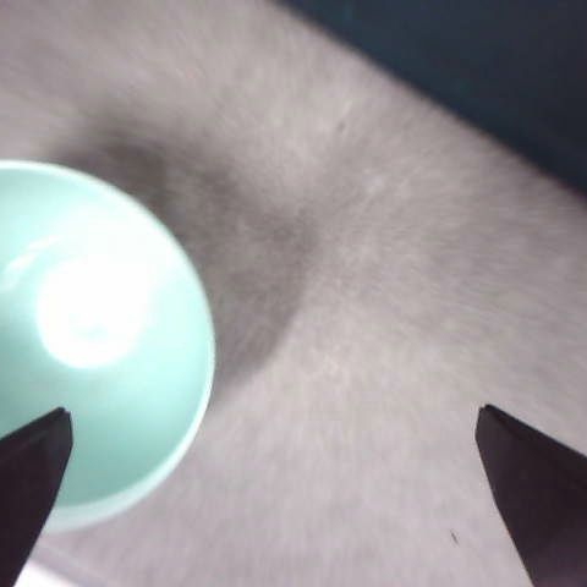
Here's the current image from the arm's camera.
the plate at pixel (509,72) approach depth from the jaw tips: 114 mm.
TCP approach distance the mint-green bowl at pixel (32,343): 97 mm.
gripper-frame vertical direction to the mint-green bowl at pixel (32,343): Down.
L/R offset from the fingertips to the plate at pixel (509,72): Right by 85 mm.
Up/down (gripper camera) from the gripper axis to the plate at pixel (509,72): Up.
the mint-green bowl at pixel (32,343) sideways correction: Left by 99 mm.
